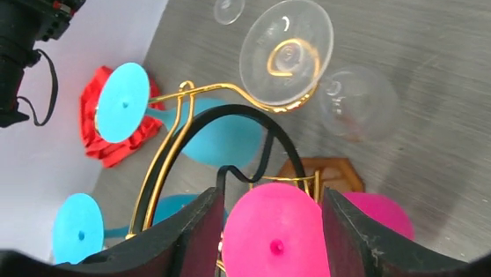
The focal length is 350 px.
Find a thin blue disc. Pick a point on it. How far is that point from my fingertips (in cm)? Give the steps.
Where the fingertips would meet: at (271, 196), depth ≈ 14.9 cm
Thin blue disc: at (126, 93), depth ≈ 31.6 cm
Ahead = object depth - fingertip depth = 31.6 - 14.9 = 16.7 cm
Right of the fingertips ≈ -13.6 cm
Down from the fingertips ≈ -7.4 cm
Total distance = √(ahead² + right² + down²) = √(16.7² + (-13.6)² + (-7.4)²) = 22.8 cm
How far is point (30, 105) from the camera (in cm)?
67.2
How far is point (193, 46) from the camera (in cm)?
65.8
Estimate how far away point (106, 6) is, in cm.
69.3
